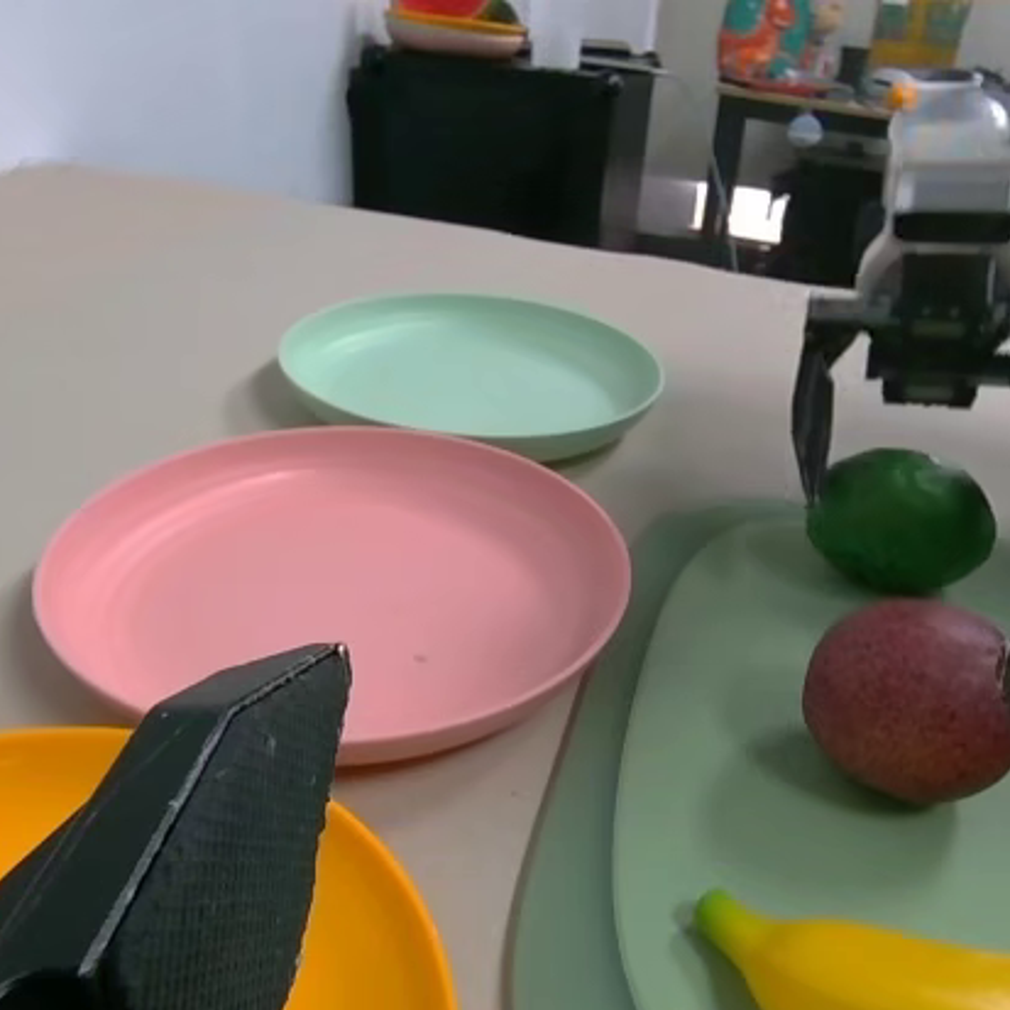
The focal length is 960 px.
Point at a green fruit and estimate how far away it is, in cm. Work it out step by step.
Pixel: (901, 519)
Edge pixels: (808, 522), (994, 522)
Apparent size = 994 − 808 = 186 px
True size ≈ 6.9 cm
Depth = focal length × true size ÷ apparent size = 960 × 6.9 ÷ 186 = 35.6 cm
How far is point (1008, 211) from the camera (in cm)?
31.5
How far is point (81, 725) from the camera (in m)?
0.272
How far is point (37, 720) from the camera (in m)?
0.273
